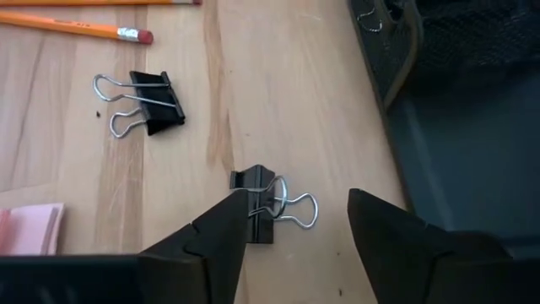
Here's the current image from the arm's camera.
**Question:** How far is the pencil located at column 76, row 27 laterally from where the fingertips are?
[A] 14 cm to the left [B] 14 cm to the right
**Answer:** [A] 14 cm to the left

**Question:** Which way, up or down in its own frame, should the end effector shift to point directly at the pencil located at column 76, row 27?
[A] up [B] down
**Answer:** [A] up

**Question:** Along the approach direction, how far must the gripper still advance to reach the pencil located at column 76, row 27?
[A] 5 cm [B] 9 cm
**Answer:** [B] 9 cm

